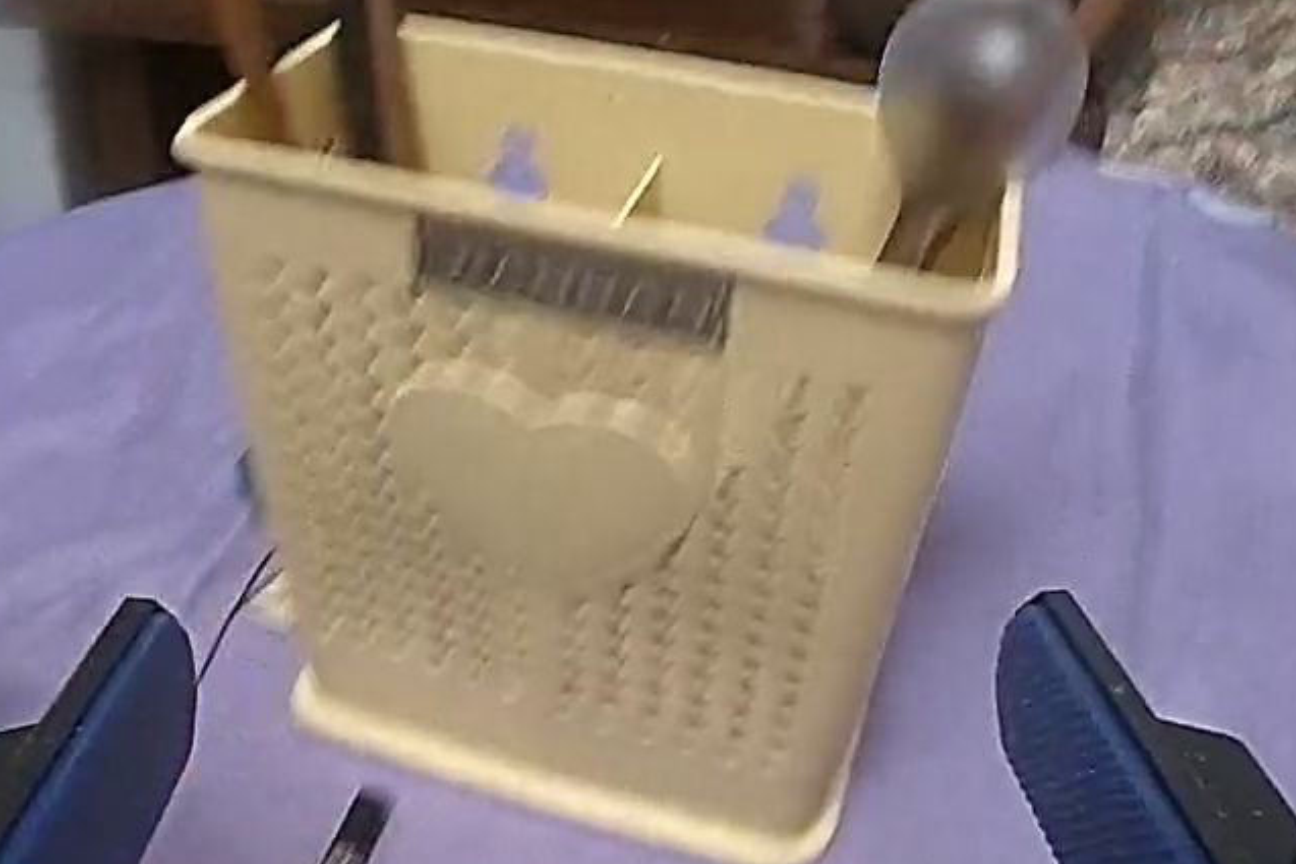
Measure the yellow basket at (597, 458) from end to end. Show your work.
Physical span ~ 13.2 cm
Edges: (219, 293), (925, 523)
Span in pixels = sqrt((925 - 219)**2 + (523 - 293)**2) = 743 px
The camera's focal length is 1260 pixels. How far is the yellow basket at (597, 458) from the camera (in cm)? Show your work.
Distance from the camera = focal length * physical span / span in pixels = 1260 * 13.2 / 743 = 22.4 cm
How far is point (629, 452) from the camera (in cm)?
20.7
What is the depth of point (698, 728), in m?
0.24
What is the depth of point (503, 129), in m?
0.26
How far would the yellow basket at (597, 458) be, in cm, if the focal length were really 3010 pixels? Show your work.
Distance from the camera = focal length * physical span / span in pixels = 3010 * 13.2 / 743 = 53.5 cm
